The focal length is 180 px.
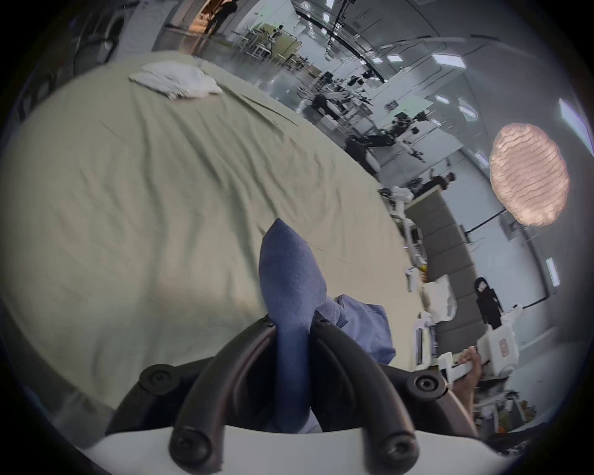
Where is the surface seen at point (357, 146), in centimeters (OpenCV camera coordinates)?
(90.2, -138.8, 232.8)

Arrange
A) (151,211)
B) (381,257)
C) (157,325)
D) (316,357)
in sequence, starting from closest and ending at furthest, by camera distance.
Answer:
(316,357), (157,325), (151,211), (381,257)

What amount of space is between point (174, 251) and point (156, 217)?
60 mm

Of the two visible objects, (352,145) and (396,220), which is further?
(352,145)

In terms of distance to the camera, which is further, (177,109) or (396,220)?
(396,220)

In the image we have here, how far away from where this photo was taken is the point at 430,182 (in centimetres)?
335.7

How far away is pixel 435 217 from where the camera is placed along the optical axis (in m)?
1.00

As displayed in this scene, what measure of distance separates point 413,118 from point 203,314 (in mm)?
3195

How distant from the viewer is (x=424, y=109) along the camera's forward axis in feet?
7.29

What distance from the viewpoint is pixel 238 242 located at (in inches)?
10.56

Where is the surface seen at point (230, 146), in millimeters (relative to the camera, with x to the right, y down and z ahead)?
(-153, -209, 347)

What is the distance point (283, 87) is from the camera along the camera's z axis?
2.80 meters

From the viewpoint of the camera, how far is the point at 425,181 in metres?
3.50

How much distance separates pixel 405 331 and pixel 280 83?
14.603ft

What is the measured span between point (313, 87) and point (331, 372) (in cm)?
638.1

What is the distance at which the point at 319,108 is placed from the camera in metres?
3.05

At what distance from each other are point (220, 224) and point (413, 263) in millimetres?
971

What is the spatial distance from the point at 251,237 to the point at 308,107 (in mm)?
3791

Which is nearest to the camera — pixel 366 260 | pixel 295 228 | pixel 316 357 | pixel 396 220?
pixel 316 357

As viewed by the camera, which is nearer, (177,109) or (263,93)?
(177,109)

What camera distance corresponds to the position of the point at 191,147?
276mm

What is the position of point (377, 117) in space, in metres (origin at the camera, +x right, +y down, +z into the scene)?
(2.485, -3.745, 4.215)

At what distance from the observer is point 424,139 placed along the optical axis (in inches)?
96.31
